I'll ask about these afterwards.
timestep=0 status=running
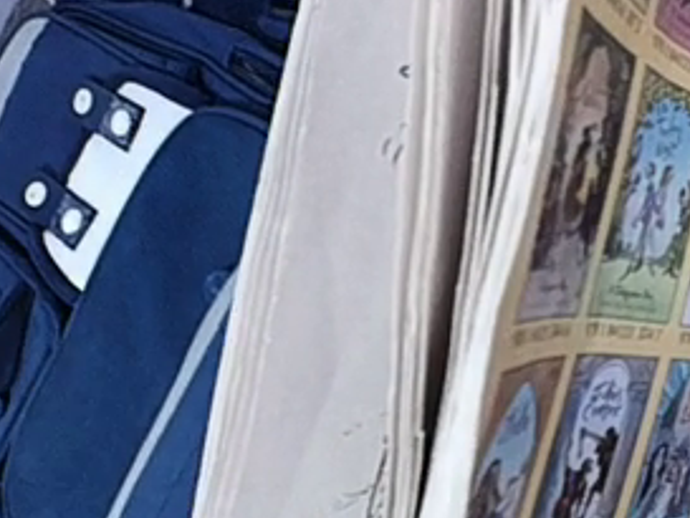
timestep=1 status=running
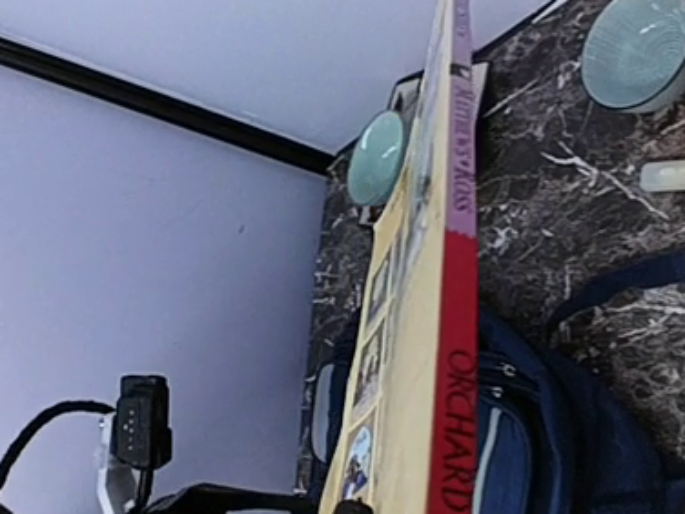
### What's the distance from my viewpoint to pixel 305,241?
Estimated at 102.0 cm.

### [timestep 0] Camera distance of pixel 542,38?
Somewhere near 7.5 cm.

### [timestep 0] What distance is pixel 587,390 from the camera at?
I'd estimate 9.4 cm.

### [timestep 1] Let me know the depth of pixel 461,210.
Somewhere near 9.5 cm.

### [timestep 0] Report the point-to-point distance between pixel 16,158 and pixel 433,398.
Around 45.7 cm, point to point.

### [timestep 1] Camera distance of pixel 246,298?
Approximately 94.4 cm.

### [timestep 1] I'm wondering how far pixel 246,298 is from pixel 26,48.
It comes to 51.1 cm.

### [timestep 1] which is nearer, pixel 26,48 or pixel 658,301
Pixel 658,301 is in front.

